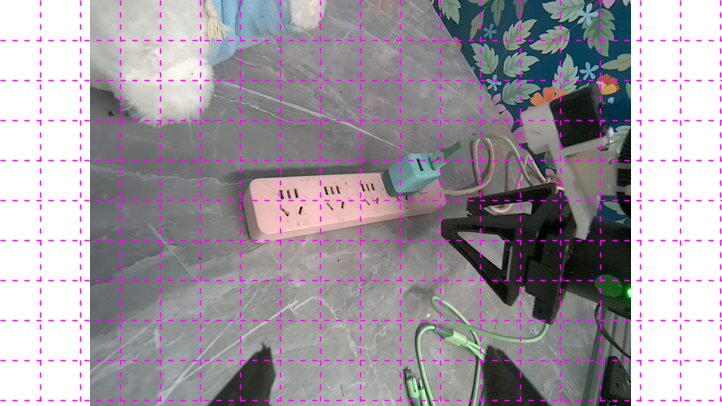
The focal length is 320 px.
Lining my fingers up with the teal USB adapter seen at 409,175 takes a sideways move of 0.024 meters to the right.
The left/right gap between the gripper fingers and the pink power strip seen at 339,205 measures 0.041 meters to the left.
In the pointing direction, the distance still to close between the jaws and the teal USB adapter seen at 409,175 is 0.216 meters.
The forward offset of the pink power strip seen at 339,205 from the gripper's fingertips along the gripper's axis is 0.189 meters.
